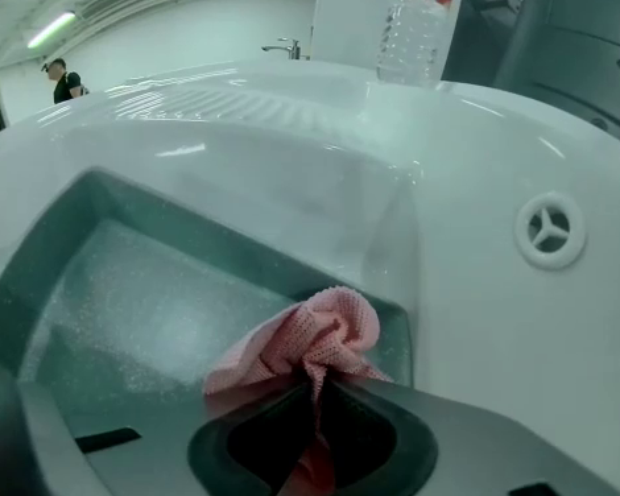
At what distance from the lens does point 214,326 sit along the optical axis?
0.10 meters

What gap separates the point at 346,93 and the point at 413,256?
0.25 metres

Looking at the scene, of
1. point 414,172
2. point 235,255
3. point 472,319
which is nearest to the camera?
point 472,319

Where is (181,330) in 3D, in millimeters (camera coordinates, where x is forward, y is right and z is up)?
(86, -65, -40)

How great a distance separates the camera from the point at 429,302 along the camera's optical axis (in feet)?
0.33

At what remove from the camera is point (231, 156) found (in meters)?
0.13

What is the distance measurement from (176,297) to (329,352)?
0.09 m

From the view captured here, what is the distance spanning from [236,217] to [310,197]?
0.05 meters

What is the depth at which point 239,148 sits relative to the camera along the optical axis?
126 mm

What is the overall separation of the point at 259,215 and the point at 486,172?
0.14 meters

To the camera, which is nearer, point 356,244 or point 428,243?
point 428,243

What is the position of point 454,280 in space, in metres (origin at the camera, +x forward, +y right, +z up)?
(0.084, 0.072, -0.015)

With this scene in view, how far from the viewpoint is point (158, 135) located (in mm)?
116

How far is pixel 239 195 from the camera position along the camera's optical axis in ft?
0.43

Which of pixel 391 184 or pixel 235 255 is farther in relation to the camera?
pixel 391 184

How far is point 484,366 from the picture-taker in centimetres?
5.5

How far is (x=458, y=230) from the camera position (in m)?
0.09
